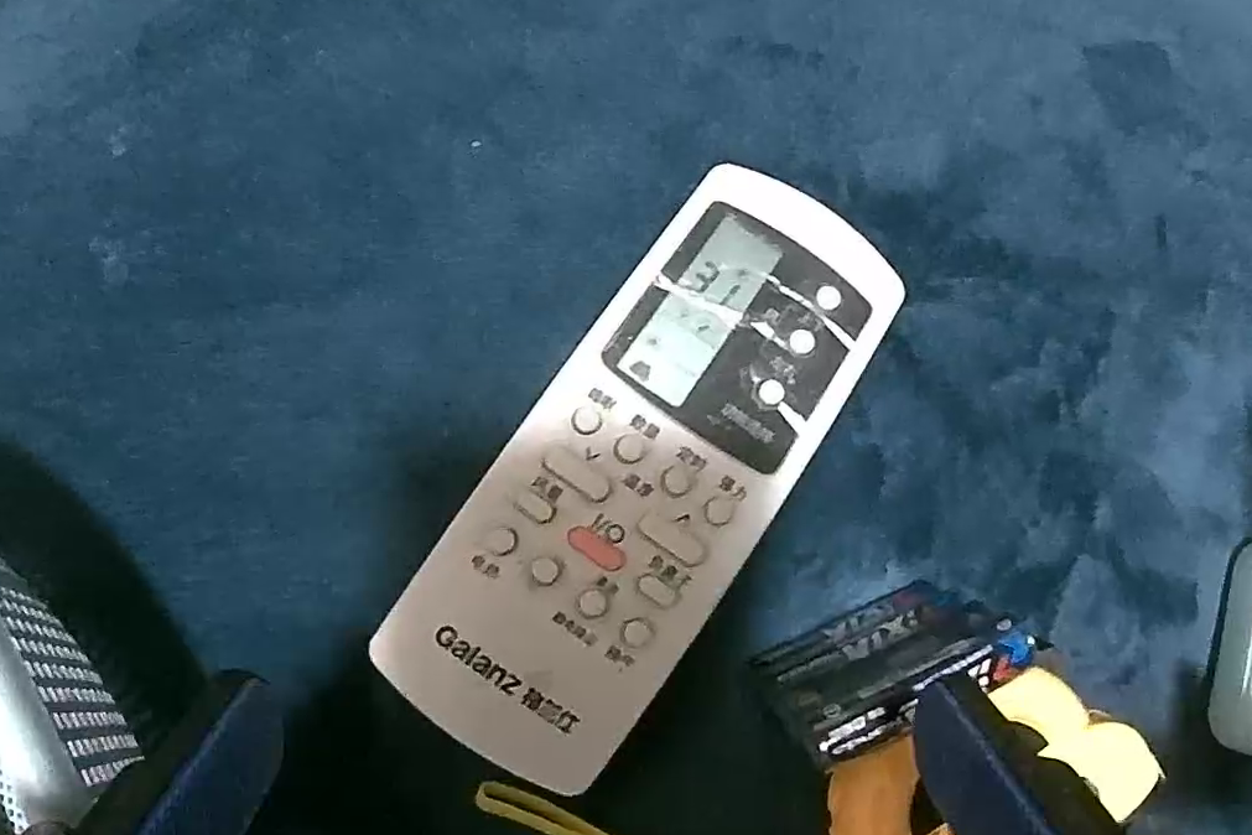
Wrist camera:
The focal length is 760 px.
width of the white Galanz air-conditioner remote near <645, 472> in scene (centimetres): 5.4
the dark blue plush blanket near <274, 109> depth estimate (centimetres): 18.3
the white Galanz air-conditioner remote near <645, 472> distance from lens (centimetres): 15.7
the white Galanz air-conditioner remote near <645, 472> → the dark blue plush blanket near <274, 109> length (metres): 0.146
